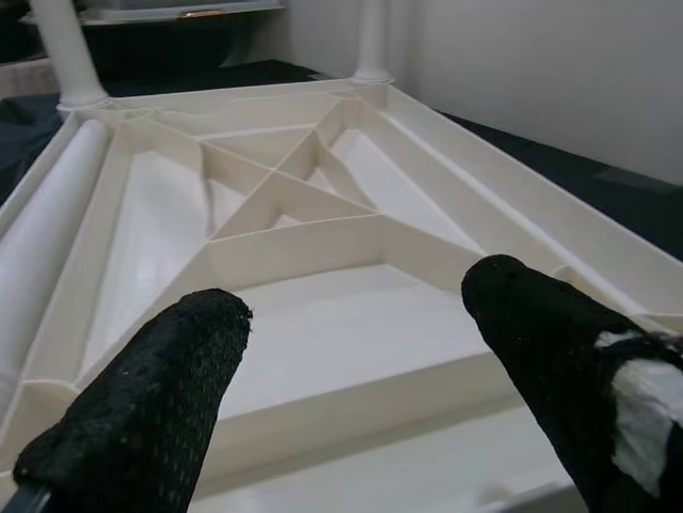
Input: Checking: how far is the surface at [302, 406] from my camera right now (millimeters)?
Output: 143 millimeters.
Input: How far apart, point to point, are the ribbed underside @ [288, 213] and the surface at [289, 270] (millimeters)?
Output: 59 millimeters.
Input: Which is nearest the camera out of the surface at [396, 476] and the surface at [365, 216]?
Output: The surface at [396, 476].
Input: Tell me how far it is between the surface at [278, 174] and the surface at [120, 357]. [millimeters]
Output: 241 millimeters.
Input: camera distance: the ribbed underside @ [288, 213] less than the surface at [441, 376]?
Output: No.
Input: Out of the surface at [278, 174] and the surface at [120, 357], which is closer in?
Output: The surface at [120, 357].
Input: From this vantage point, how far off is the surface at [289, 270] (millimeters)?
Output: 249 millimeters.
